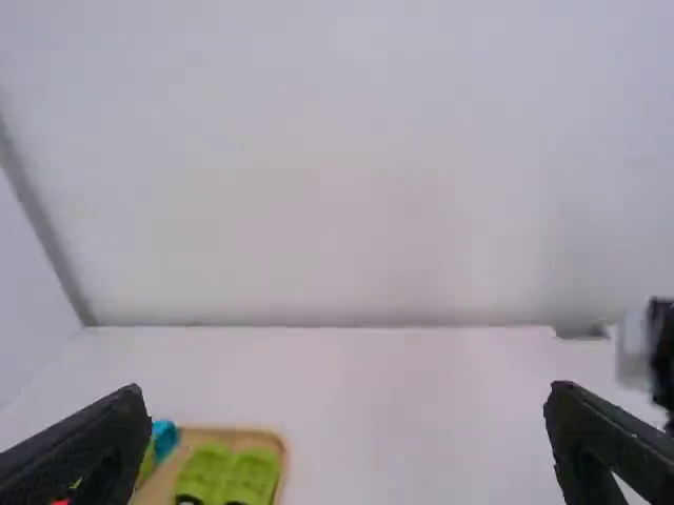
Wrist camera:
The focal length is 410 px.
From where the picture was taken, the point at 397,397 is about 48.3 centimetres away.
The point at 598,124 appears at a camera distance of 46.8 centimetres.
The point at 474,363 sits 51.9 centimetres from the camera.
